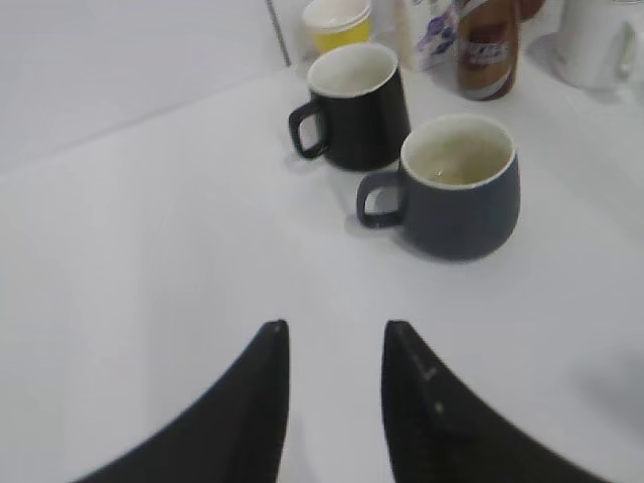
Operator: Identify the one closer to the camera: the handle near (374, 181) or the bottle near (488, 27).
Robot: Going with the handle.
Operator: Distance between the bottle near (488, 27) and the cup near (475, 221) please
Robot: ~213 mm
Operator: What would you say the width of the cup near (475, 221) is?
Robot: Somewhere near 94 mm.
